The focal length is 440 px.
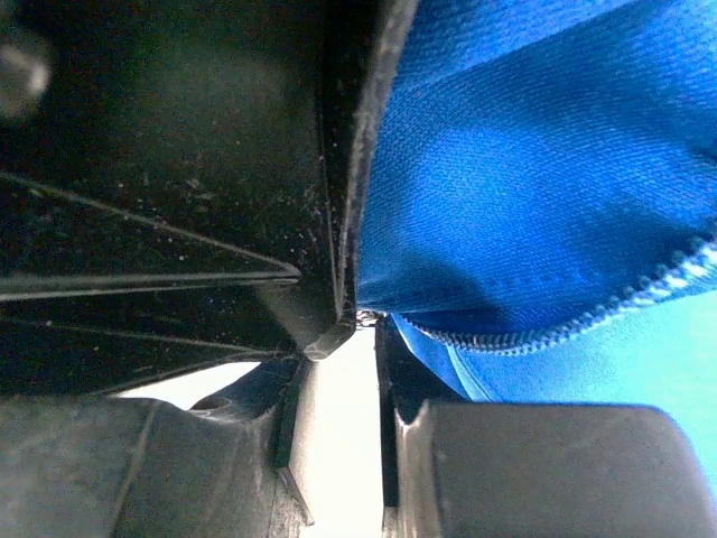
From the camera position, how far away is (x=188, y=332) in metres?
0.07

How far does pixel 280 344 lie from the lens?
8.9 cm

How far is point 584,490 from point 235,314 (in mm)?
61

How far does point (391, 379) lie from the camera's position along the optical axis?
0.281 feet

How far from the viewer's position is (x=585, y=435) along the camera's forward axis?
2.9 cm

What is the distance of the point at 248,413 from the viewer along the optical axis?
66mm

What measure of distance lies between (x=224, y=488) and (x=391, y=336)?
0.08 m

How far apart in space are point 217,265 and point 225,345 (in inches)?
0.88

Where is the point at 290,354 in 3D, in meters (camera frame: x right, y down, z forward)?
(-0.016, 0.019, 0.095)

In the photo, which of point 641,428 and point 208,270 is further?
point 208,270

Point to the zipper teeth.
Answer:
(584,319)

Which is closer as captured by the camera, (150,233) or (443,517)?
(443,517)

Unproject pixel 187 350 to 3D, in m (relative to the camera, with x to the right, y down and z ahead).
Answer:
(-0.030, 0.014, 0.073)

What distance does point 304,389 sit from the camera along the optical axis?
0.269 ft

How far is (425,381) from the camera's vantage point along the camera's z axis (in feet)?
0.28

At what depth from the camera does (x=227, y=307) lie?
0.07 metres

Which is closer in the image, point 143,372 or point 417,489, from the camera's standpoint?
point 417,489

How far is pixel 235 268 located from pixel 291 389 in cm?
2.8
